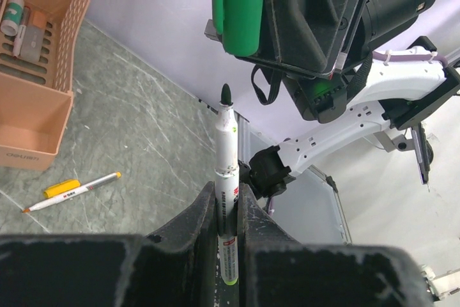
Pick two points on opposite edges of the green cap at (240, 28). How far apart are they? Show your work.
True span ≈ 1.2 cm
Endpoints: (215, 28), (260, 28)
Span in pixels = 260 − 215 = 45 px
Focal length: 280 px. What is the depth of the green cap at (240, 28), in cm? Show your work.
Depth = focal length × true span ÷ span in pixels = 280 × 1.2 ÷ 45 = 7.5 cm
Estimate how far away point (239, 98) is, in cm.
78.9
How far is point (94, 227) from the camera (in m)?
0.369
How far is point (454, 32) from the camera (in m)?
0.718
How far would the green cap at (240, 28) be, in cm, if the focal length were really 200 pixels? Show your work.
Depth = focal length × true span ÷ span in pixels = 200 × 1.2 ÷ 45 = 5.3 cm
